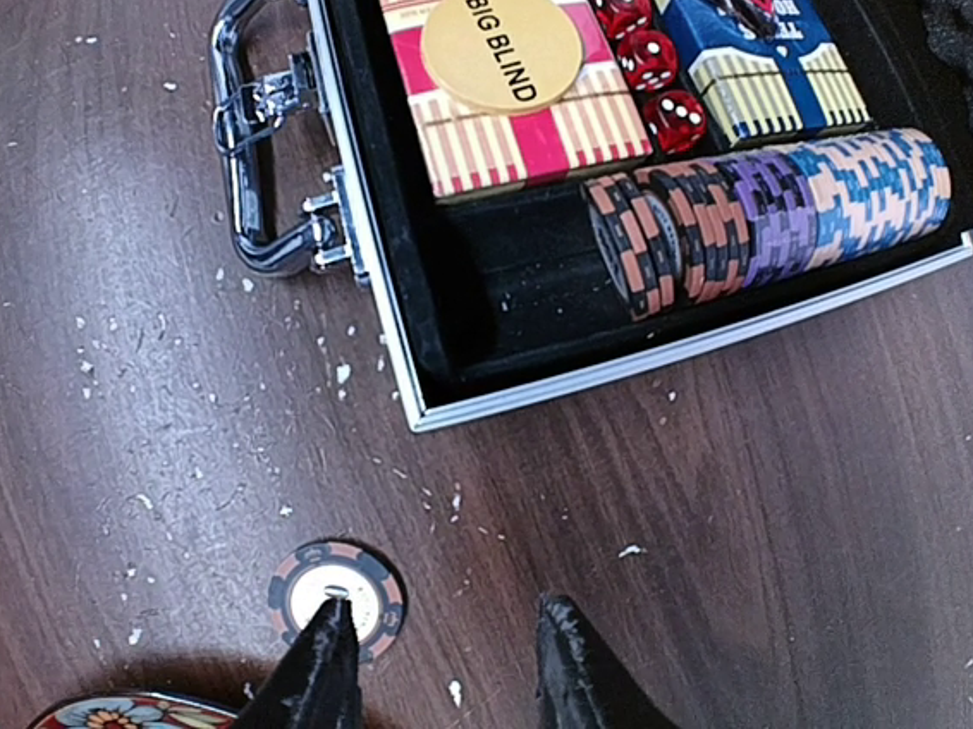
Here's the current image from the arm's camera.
Q1. How much approach distance remains between the fingertips and the striped card box at x=590, y=134? [m] Format: JSON
A1. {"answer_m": 0.100}

Q2. which way to nudge the arm for the striped card box at x=590, y=134, left or right
Format: JSON
A2. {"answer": "right"}

Q3. How far does the red die at x=674, y=114 lie from the point of view of this shot? [m] Format: JSON
A3. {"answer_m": 0.163}

Q4. What side-to-side motion aligns the claw with the red die at x=674, y=114? [m] Format: JSON Count right as positive.
A4. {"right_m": 0.070}

